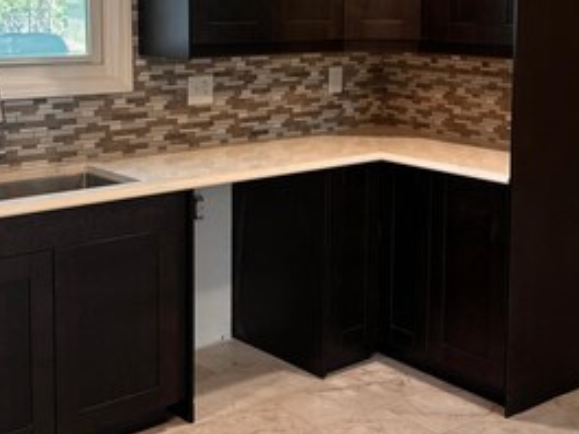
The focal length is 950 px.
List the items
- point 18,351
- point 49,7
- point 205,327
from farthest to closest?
1. point 205,327
2. point 49,7
3. point 18,351

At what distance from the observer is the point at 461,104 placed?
4.06 meters

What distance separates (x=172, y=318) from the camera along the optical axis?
3303 millimetres

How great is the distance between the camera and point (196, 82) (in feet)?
12.7

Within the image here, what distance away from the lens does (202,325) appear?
4.17m

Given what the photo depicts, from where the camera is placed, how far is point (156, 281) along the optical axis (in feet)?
10.6

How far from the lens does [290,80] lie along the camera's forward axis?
4.14 metres

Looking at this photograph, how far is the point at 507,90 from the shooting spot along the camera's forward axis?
3859mm

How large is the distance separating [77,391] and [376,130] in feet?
6.18

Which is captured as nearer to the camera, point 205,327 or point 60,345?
point 60,345

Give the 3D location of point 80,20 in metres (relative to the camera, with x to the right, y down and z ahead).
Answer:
(-0.80, -0.75, 3.59)

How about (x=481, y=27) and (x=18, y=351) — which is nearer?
(x=18, y=351)

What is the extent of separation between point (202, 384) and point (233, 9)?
144cm

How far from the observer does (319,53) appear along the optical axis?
156 inches

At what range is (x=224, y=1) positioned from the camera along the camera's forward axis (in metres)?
3.50

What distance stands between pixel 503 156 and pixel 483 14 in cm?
57

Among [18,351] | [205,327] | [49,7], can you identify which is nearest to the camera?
[18,351]

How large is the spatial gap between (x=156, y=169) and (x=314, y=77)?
106 cm

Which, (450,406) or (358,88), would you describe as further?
(358,88)

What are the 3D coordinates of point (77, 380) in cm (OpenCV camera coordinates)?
(-67, 51, 312)

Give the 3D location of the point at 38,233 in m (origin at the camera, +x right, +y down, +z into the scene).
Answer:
(-0.76, 0.04, 2.93)

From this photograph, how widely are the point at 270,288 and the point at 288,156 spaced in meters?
0.62

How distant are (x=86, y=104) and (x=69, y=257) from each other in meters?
0.81
